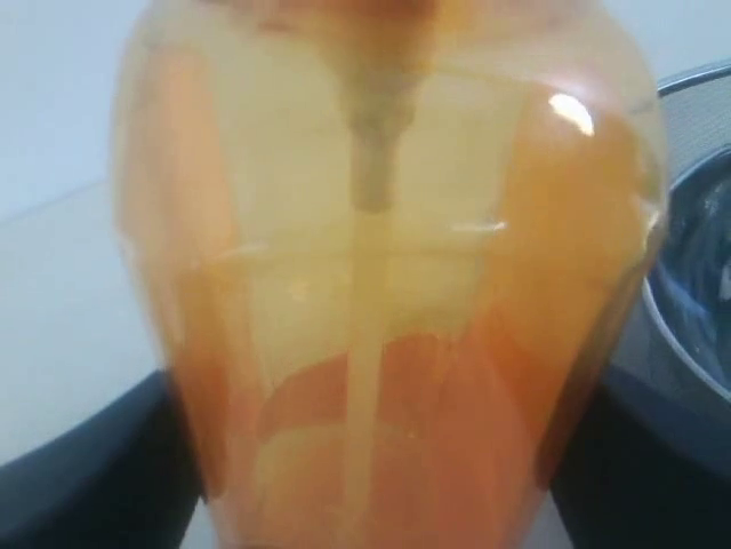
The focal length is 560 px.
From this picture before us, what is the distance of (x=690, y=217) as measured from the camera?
21.5 centimetres

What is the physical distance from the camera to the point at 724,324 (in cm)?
20.8

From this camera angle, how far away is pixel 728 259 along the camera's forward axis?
21.4 centimetres

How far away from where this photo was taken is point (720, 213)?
0.213 meters

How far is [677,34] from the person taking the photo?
402mm

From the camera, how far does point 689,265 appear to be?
8.41 inches

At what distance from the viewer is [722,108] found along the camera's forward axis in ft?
0.768
